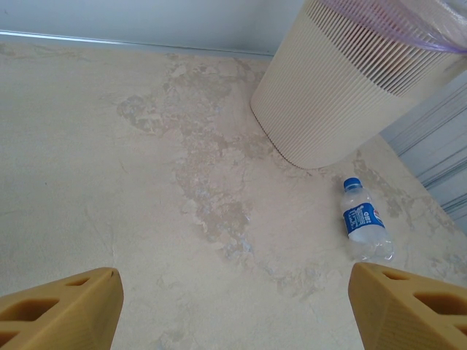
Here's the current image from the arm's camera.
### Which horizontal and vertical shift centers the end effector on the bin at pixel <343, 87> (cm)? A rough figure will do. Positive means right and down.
15, -1

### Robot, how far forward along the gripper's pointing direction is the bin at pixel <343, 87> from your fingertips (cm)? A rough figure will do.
34

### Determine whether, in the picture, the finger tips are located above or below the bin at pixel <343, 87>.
below

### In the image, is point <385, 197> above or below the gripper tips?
above

